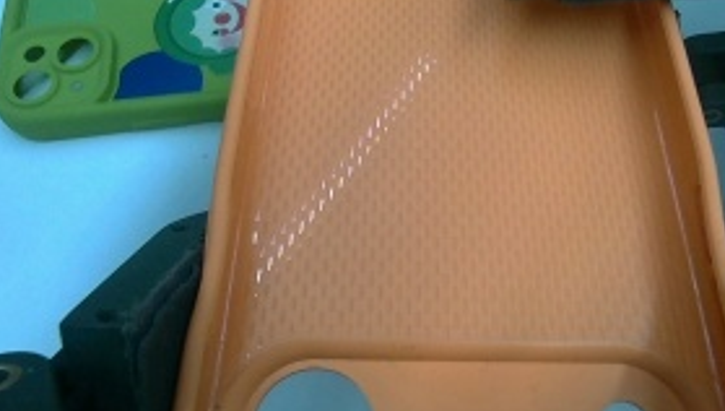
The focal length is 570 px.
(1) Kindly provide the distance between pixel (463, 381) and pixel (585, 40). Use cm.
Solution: 6.6 cm
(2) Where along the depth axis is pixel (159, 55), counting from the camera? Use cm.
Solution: 20.5 cm
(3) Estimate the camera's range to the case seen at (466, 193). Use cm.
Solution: 8.5 cm
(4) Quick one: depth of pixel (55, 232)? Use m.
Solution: 0.191 m
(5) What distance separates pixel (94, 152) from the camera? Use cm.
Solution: 20.3 cm
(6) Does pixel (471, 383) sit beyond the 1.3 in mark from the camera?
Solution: yes
